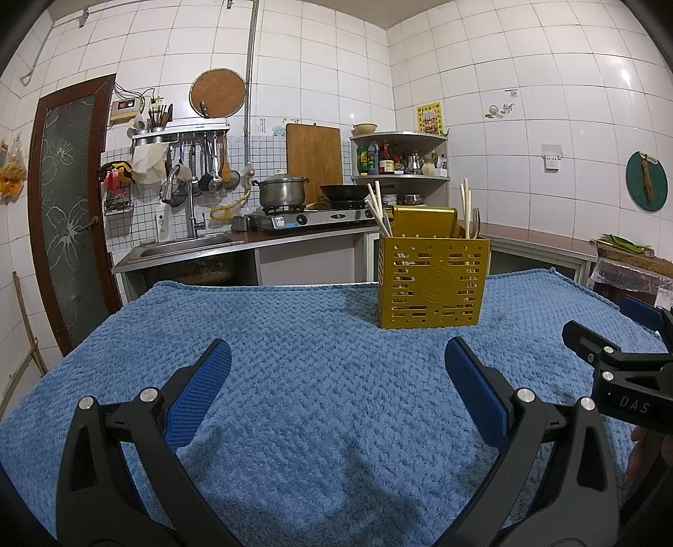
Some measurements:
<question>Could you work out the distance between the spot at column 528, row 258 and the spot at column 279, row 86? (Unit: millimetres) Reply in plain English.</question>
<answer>From the spot at column 528, row 258 to the spot at column 279, row 86 it is 1779 millimetres.</answer>
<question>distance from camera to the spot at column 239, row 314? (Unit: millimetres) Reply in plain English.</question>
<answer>In camera coordinates, the spot at column 239, row 314 has a depth of 394 millimetres.</answer>
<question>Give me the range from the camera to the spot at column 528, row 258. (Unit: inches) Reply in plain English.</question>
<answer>In this image, the depth of the spot at column 528, row 258 is roughly 36.0 inches.</answer>
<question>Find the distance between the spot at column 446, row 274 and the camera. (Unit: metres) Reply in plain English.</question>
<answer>The camera is separated from the spot at column 446, row 274 by 0.324 metres.</answer>
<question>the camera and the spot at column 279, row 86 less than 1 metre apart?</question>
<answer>no</answer>
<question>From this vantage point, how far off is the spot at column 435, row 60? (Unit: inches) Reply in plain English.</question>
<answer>The estimated depth of the spot at column 435, row 60 from the camera is 58.8 inches.</answer>
